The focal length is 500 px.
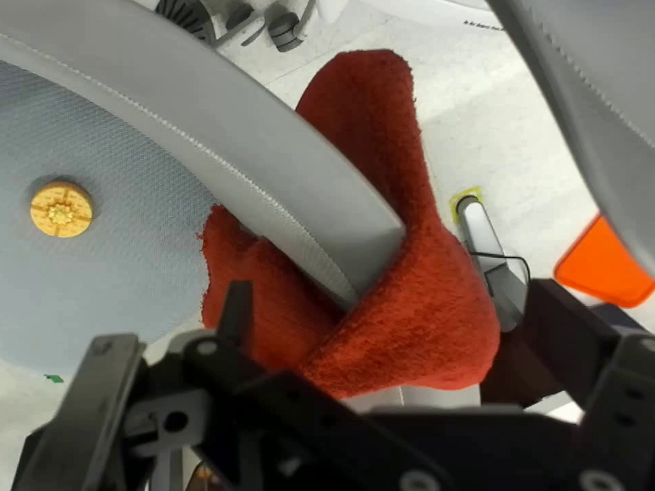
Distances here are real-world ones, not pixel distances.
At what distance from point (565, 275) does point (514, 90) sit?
2.040 ft

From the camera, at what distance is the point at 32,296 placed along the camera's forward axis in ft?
2.303

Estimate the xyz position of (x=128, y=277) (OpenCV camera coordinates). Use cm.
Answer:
(-29.1, 4.7, 71.9)

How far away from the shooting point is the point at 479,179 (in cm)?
129.6

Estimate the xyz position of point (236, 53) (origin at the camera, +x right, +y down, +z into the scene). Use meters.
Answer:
(-0.184, -0.387, 1.000)

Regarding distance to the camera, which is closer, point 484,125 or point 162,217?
point 162,217

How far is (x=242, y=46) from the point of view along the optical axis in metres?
0.981

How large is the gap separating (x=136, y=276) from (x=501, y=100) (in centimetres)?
90.8

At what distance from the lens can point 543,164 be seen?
4.264 ft

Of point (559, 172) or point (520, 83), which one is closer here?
point (520, 83)

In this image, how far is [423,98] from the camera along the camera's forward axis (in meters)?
1.143

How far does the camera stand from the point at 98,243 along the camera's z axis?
0.681m

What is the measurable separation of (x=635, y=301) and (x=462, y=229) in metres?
0.681

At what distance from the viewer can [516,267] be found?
1.468 meters

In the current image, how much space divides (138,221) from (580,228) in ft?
4.077

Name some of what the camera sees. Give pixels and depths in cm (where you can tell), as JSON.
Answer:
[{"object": "cloth", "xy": [412, 320]}, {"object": "yellow disc", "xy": [61, 209], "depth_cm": 63.3}]

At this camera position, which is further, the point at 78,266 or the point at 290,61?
the point at 290,61

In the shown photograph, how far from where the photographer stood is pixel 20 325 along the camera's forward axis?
0.724 meters
